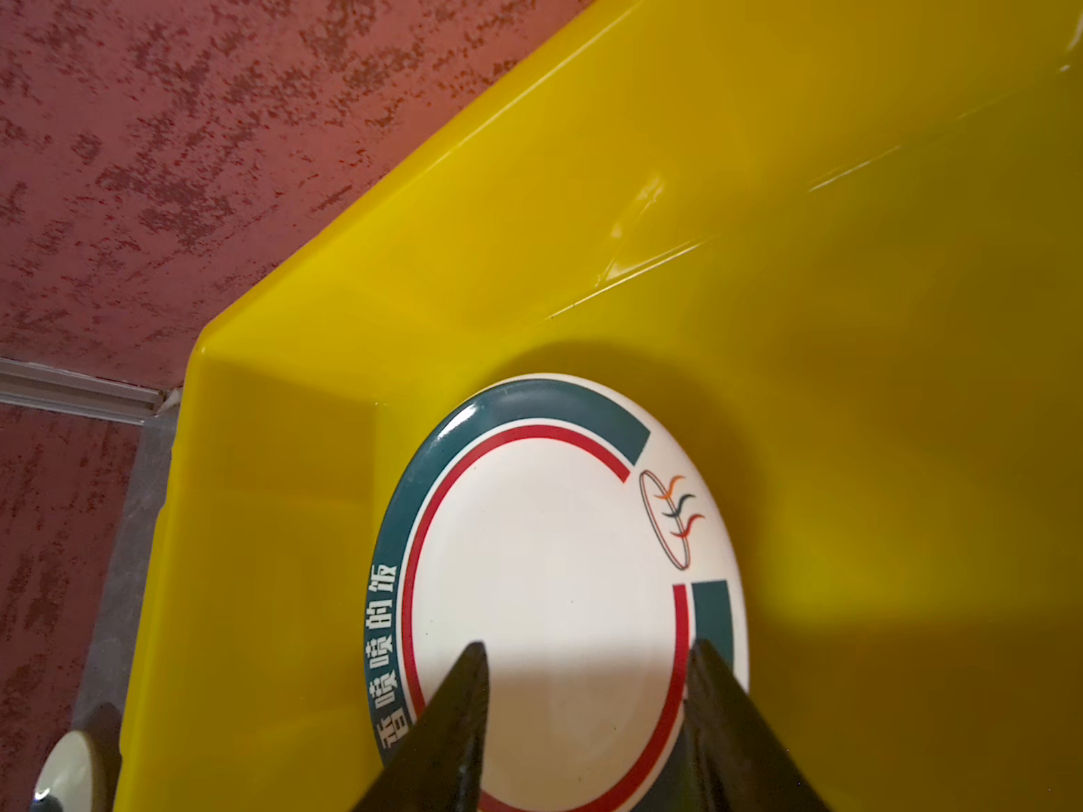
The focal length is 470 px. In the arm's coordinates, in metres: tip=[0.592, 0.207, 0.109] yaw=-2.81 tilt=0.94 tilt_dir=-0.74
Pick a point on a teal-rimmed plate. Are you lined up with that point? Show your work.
Teal-rimmed plate: at (544, 549)
Where the gripper would land if lowered vertically: (699, 641)
Error right in the picture ≈ -0.066 m
Error up in the picture ≈ 0.028 m
Picture right, in the arm's axes = (cos(yaw), sin(yaw)) = (cos(-2.81), sin(-2.81)) = (-0.946, -0.326)
Picture up, in the arm's axes = (-sin(yaw), cos(yaw)) = (0.326, -0.946)
Move = error right × picture right + error up × picture up = -0.066 × (-0.946, -0.326) + 0.028 × (0.326, -0.946) = (0.072, -0.005) m
Goal = tip + move = (0.592, 0.207) + (0.072, -0.005) = (0.664, 0.202) m
Distance to move = √(0.072² + (-0.005)²) = 0.072 m
Lined up (within 0.02 m)? 0.072 ≥ 0.02, so no
